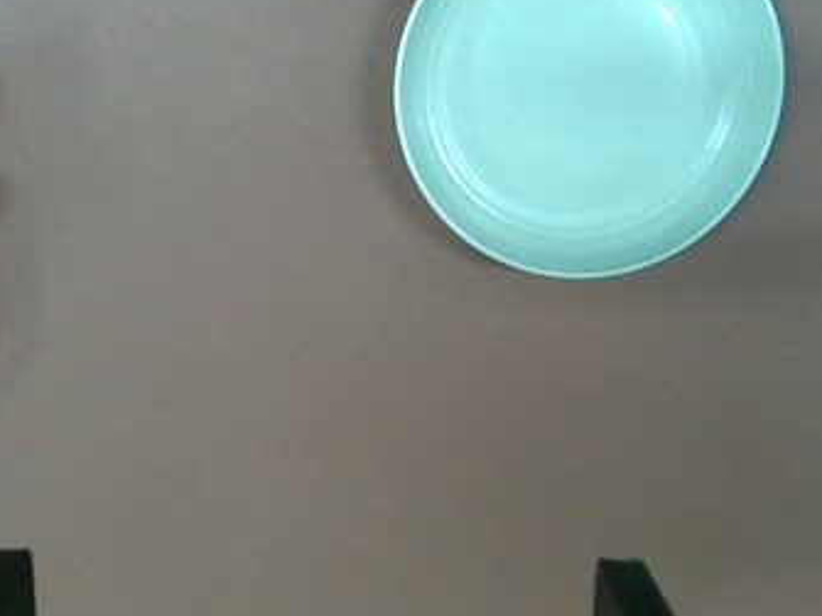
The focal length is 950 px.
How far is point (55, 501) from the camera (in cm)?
59.0
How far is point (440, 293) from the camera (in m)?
0.543
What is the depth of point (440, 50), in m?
0.496
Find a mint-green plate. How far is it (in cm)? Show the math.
Pixel: (590, 69)
Edges: (396, 82), (783, 82)
Apparent size = 783 − 396 = 387 px
True size ≈ 19.7 cm
Depth = focal length × true size / apparent size = 950 × 19.7 / 387 = 48.4 cm
